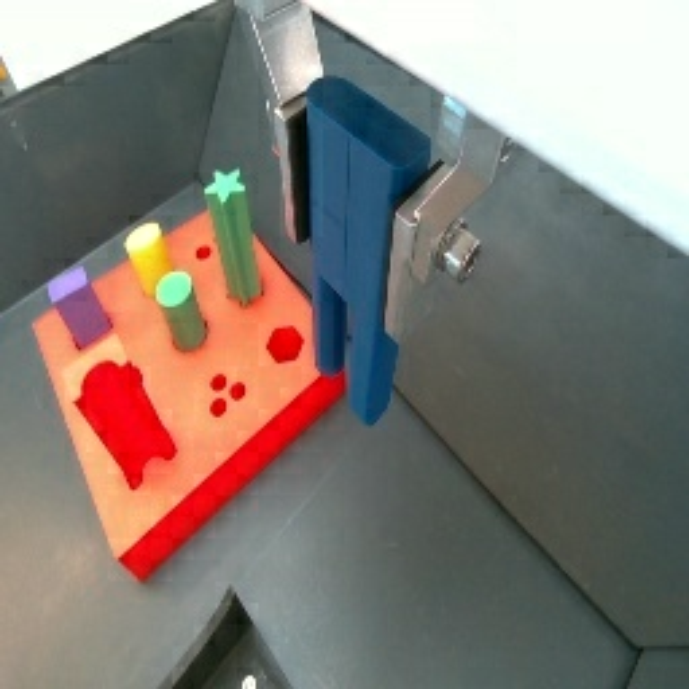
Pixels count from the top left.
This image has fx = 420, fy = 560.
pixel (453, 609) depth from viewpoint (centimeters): 34.1
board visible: yes
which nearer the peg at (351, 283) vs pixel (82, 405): peg at (351, 283)
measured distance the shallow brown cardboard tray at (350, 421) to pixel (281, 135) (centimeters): no shallow brown cardboard tray in view
